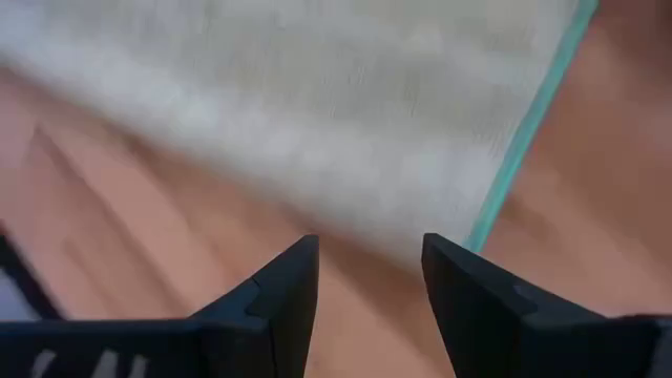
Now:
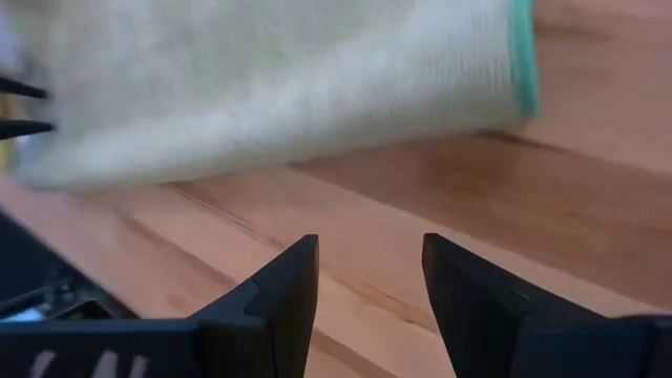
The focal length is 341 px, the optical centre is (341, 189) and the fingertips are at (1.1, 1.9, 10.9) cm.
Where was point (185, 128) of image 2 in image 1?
[166, 94]
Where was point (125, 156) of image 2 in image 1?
[94, 77]
